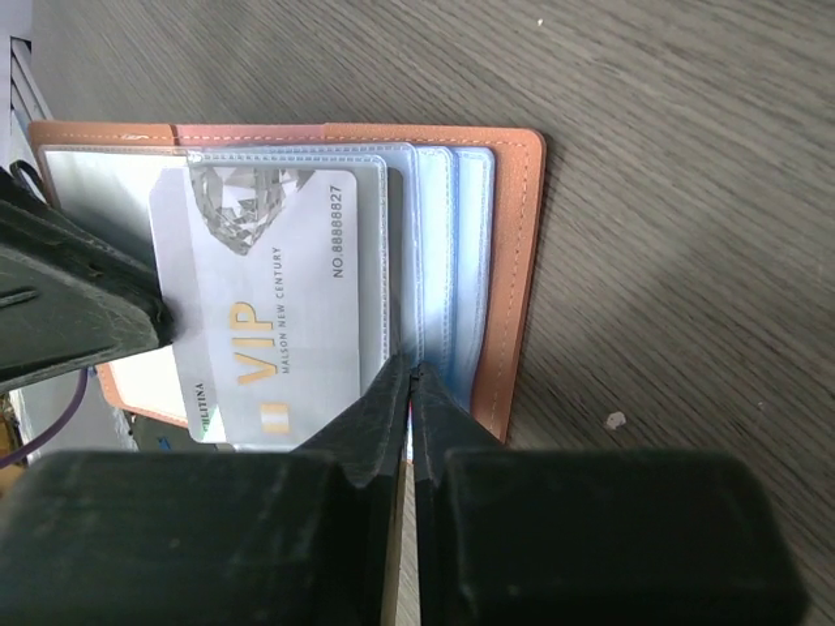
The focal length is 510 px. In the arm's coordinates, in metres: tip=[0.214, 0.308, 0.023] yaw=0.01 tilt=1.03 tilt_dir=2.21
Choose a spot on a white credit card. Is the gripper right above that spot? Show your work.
White credit card: pixel (253, 240)
Spot straight below the gripper: (433, 368)
Offset right in the picture ≈ -0.022 m
Offset up in the picture ≈ 0.038 m
Picture right, in the arm's axes = (cos(yaw), sin(yaw)) = (cos(0.01), sin(0.01)) = (1.000, 0.010)
Picture up, in the arm's axes = (-sin(yaw), cos(yaw)) = (-0.010, 1.000)
Move = offset right * picture right + offset up * picture up = -0.022 * (1.000, 0.010) + 0.038 * (-0.010, 1.000) = (-0.022, 0.038) m
New position = tip + move = (0.214, 0.308) + (-0.022, 0.038) = (0.192, 0.346) m
Distance to move = sqrt((-0.022)^2 + 0.038^2) = 0.044 m
Lined up (within 0.02 m)? 0.044 >= 0.02, so no
